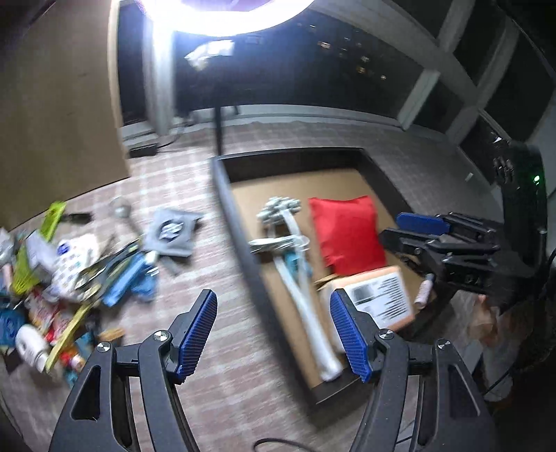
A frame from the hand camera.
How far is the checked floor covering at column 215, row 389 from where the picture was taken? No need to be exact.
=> Around 182 mm
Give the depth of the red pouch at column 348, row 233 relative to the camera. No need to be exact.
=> Around 281 mm
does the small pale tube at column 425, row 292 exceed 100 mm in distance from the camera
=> Yes
